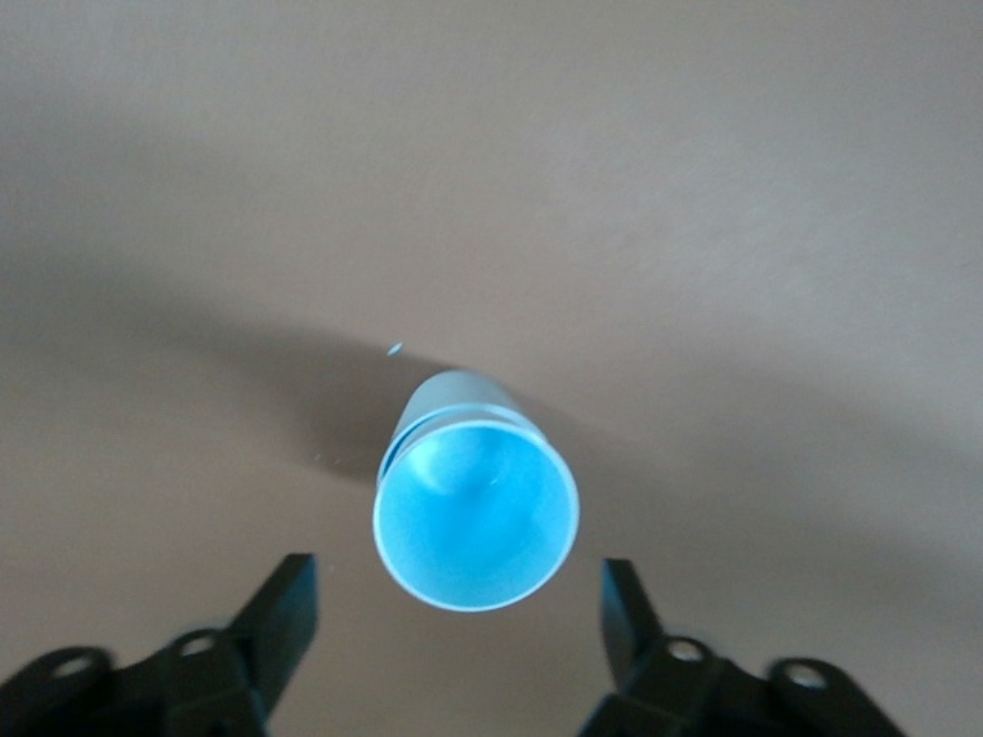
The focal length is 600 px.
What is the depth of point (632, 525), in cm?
36.1
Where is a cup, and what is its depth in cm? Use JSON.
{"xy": [476, 515], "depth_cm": 30.4}
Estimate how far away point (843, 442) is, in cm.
35.9
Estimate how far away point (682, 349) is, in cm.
33.0
